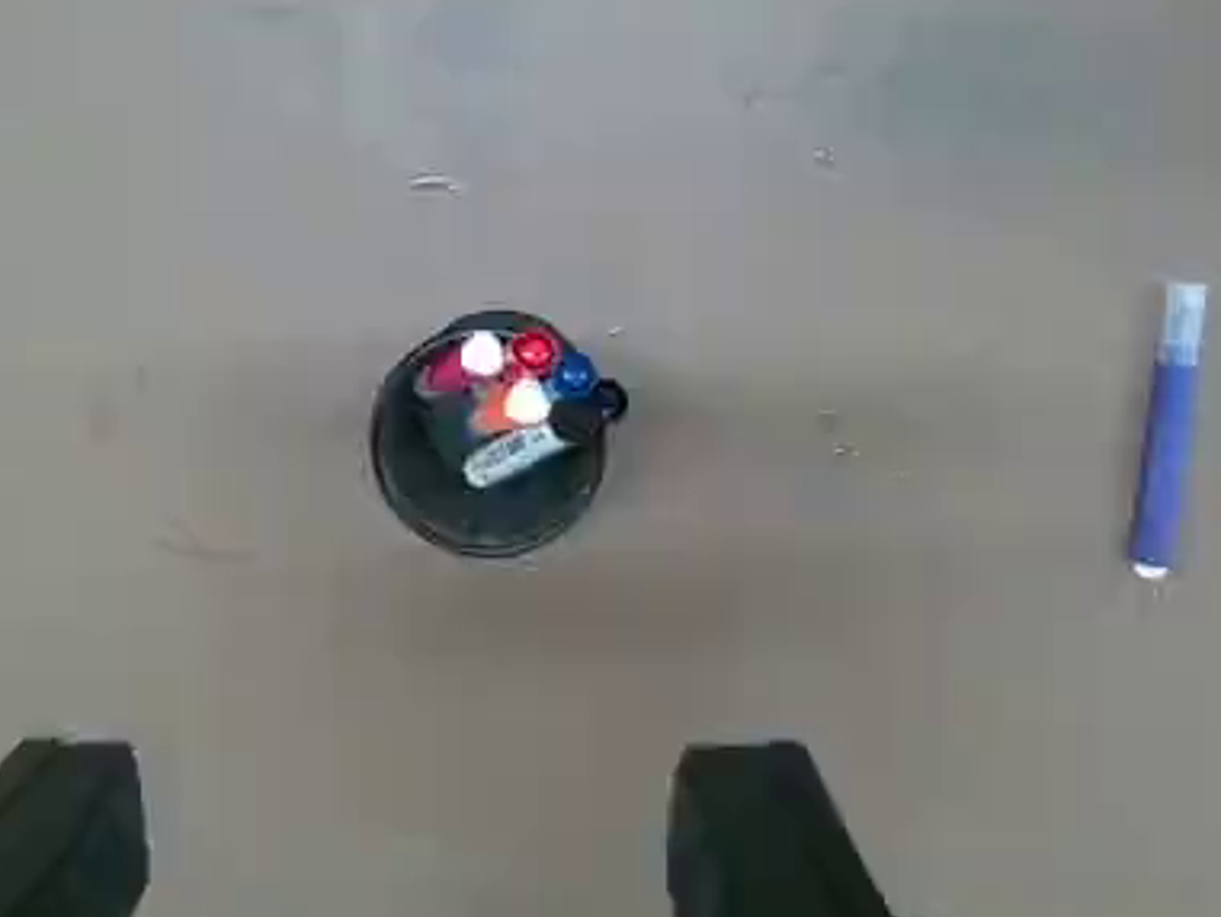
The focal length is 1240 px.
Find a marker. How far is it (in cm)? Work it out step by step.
Position in the image: (1174, 383)
Endpoints: (1149, 577), (1189, 282)
Apparent span = sqrt((1189 - 1149)^2 + (577 - 282)^2) = 298 px
True span ≈ 13.4 cm
Distance from the camera = focal length * true span / apparent span = 1240 * 13.4 / 298 = 55.8 cm
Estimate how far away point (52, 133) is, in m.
0.558
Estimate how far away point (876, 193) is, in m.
0.543
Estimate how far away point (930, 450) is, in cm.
56.0
